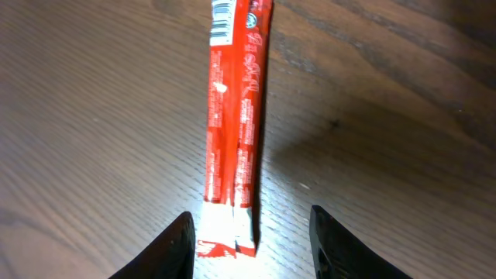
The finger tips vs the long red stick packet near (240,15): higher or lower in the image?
Lower.
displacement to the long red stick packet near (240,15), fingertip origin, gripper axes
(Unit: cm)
Left: 0.3 cm; up: 7.5 cm; forward: 6.8 cm.
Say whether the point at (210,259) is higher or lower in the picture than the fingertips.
Lower.
